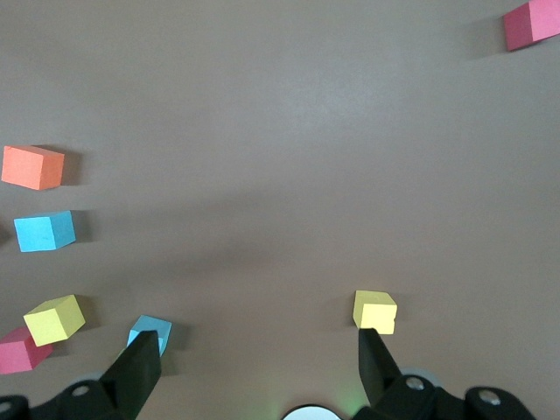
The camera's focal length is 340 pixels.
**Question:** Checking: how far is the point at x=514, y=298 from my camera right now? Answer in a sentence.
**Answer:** From where the picture was taken, the point at x=514, y=298 is about 26.7 inches away.

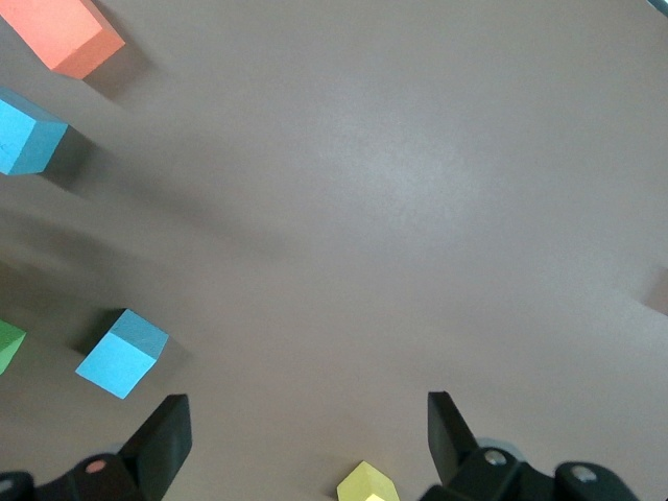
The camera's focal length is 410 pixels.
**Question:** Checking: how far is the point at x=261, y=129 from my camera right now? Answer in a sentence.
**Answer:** From where the picture was taken, the point at x=261, y=129 is about 17.5 inches away.

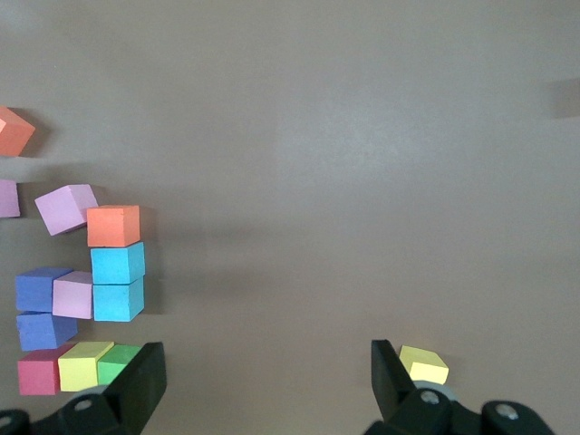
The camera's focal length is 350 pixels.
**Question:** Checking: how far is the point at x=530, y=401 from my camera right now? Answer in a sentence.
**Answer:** From where the picture was taken, the point at x=530, y=401 is about 25.3 inches away.

